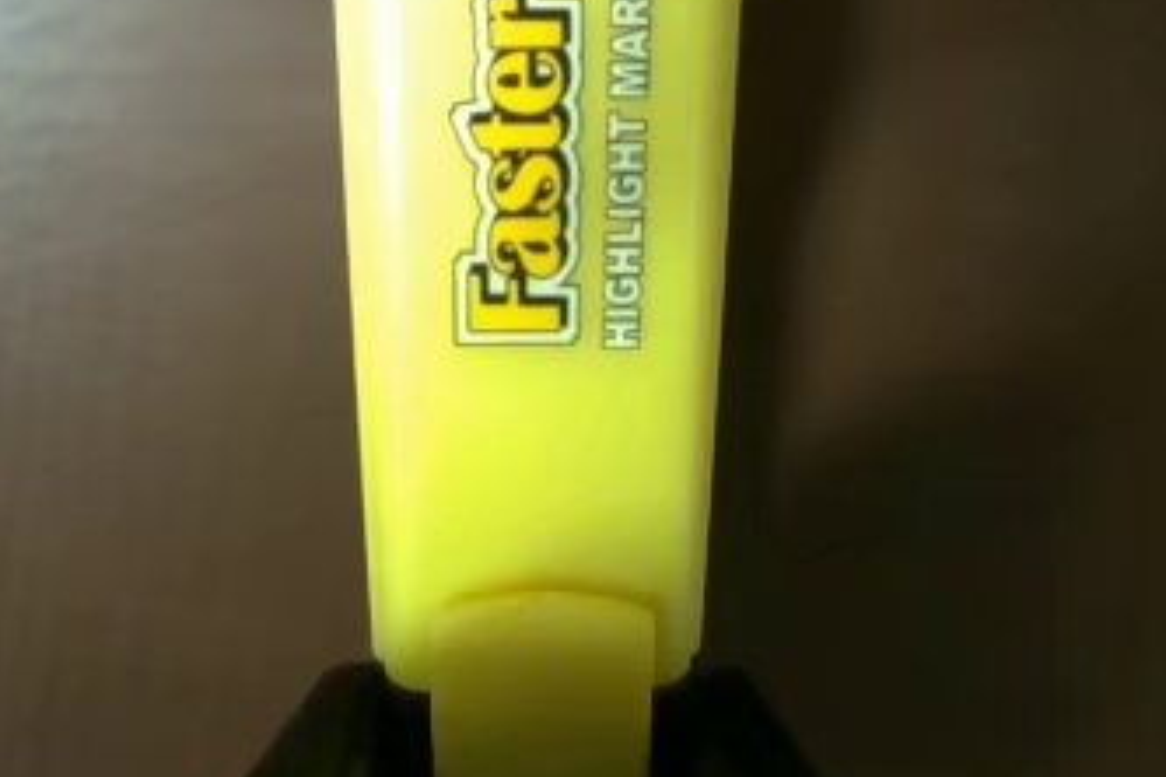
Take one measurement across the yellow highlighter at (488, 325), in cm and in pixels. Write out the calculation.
Real size ≈ 2.2 cm
Edges: (355, 325), (716, 325)
Apparent size = 716 − 355 = 361 px
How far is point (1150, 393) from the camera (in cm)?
10.8
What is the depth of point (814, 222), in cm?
10.0
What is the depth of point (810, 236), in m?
0.10
